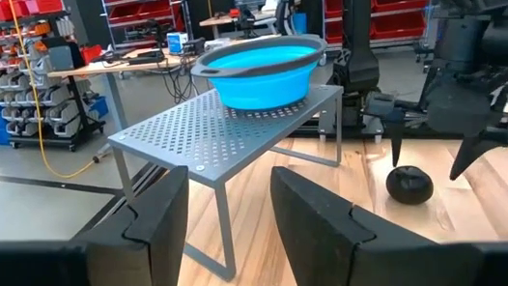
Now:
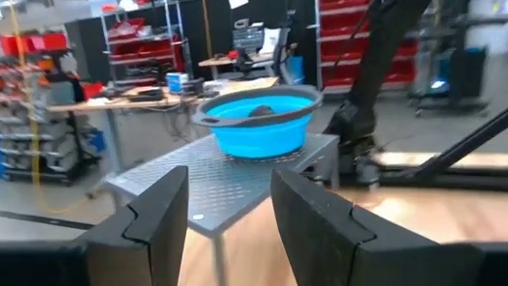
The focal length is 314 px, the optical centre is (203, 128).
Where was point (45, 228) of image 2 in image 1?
[56, 192]
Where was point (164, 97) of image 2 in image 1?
[165, 58]
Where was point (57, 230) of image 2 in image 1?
[67, 193]
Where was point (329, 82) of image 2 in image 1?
[335, 39]
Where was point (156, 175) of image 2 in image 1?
[157, 130]
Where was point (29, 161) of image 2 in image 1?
[33, 128]
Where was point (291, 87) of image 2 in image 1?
[294, 37]
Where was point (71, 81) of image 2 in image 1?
[69, 45]
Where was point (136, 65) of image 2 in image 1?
[135, 26]
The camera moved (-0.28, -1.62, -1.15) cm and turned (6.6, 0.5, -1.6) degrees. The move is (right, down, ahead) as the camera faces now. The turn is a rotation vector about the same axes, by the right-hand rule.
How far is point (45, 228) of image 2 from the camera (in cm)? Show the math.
Same point in image 1: (56, 192)
Lens distortion: small
With the camera's turn undone = (56, 192) rotated by (-6.6, -0.5, 1.6) degrees = (46, 227)
Shift in x = 46 - 45 = 1 px, too small to triangulate
Depth by eye ≈ 222.7 cm
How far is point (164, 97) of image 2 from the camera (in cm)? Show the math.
Same point in image 1: (165, 58)
Lens distortion: small
With the camera's turn undone = (165, 58) rotated by (-6.6, -0.5, 1.6) degrees = (164, 94)
Shift in y = 94 - 97 = -3 px, too small to triangulate
Depth by eye ≈ 230.3 cm
